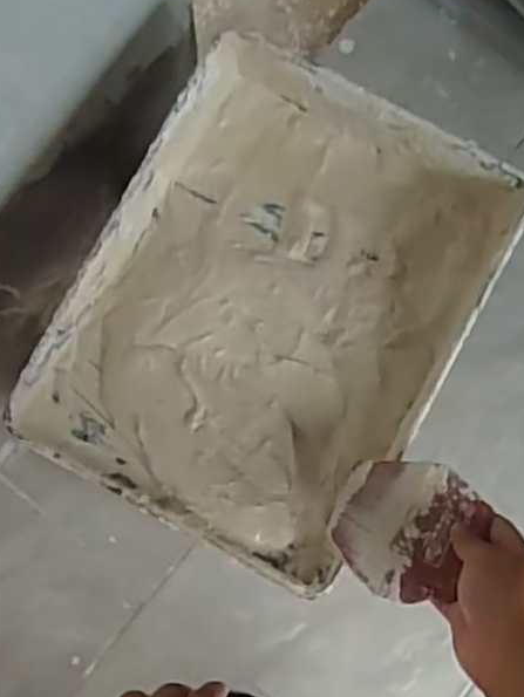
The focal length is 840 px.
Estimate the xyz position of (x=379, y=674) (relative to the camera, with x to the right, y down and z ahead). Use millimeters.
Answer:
(150, 417, 1048)

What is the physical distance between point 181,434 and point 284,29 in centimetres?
78.3

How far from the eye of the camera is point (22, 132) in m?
0.659

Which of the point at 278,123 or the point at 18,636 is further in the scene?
the point at 18,636

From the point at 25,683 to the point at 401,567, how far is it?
2.298 feet

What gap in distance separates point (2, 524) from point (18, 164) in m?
0.569

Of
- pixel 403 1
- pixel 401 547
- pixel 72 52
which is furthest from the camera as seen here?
pixel 403 1

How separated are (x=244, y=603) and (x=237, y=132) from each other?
2.058ft

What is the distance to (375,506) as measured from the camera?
0.582 m

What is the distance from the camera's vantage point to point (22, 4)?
550 mm

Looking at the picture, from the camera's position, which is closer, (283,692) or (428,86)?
(283,692)

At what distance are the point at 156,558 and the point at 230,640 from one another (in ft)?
0.464

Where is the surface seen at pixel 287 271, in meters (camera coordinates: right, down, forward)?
(0.021, -0.061, 0.663)

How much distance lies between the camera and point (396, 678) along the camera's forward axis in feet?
3.427

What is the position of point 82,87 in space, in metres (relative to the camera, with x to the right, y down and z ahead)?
(-0.143, -0.208, 0.684)

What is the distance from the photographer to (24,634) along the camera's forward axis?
108.2cm

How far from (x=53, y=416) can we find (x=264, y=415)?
0.159 meters

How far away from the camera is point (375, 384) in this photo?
2.092ft

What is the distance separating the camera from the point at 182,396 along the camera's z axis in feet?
2.067

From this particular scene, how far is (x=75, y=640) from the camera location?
107.3 cm

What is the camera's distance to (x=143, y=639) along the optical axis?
1.048m

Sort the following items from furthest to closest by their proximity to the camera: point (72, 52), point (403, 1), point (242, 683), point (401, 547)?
point (403, 1), point (242, 683), point (72, 52), point (401, 547)

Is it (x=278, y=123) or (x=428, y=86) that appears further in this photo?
(x=428, y=86)
